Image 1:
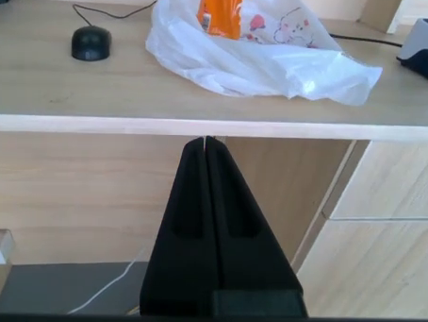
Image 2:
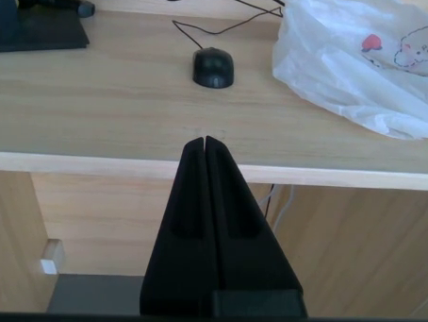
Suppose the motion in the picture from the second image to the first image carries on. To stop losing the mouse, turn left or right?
left

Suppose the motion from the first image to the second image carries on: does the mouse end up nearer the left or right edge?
right

